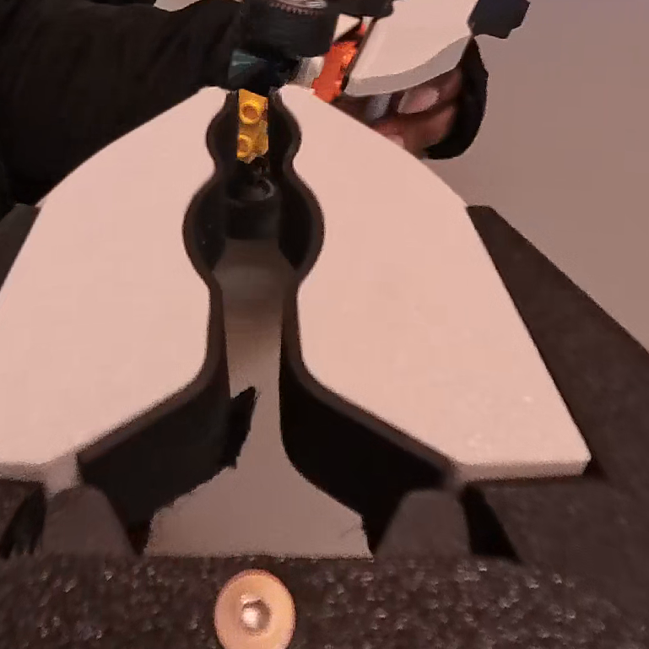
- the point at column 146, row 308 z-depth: 8 centimetres
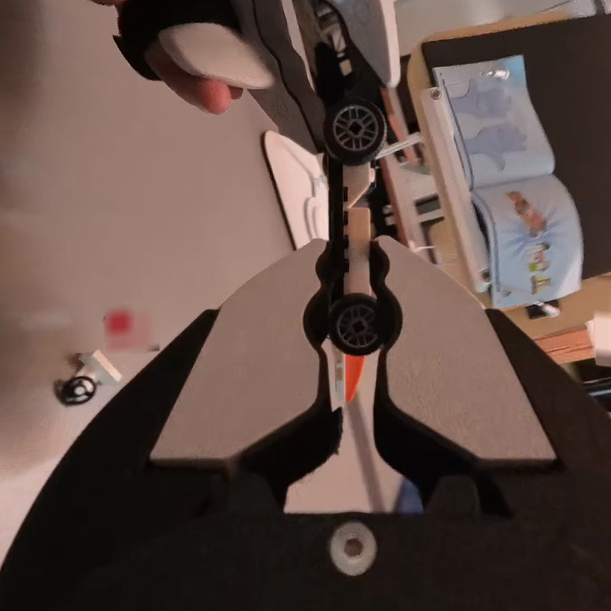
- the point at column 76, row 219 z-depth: 18 centimetres
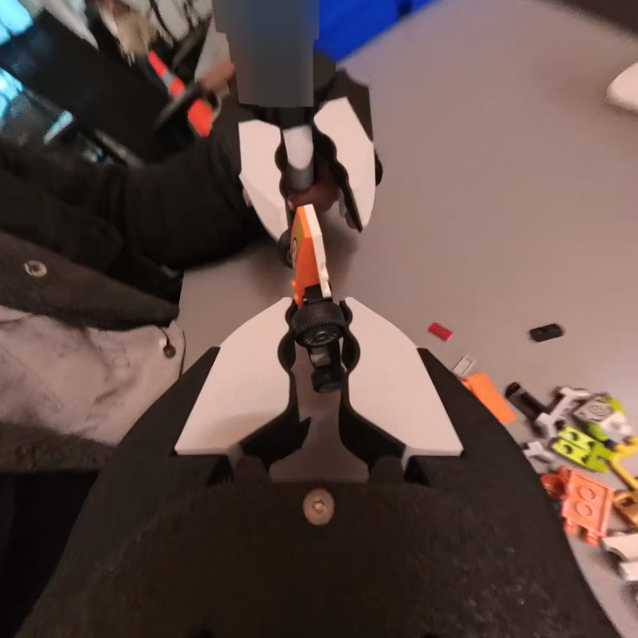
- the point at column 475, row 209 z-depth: 24 centimetres
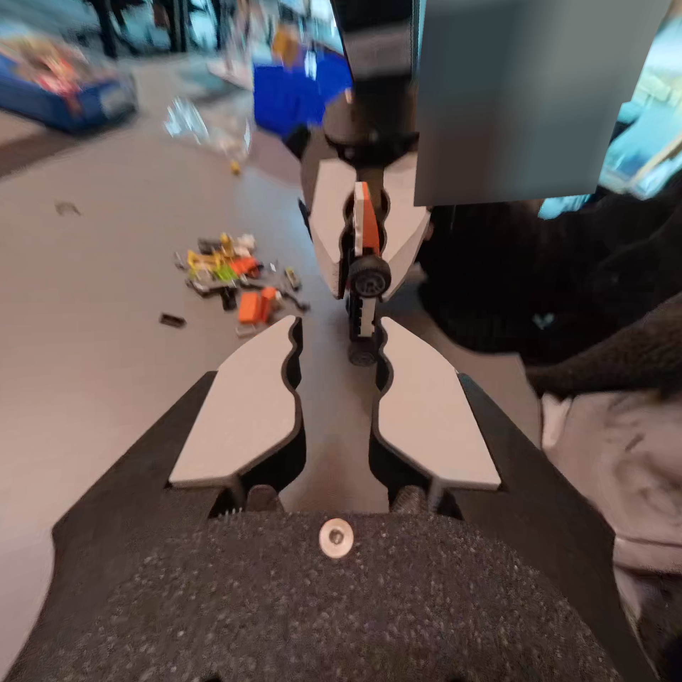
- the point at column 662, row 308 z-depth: 22 centimetres
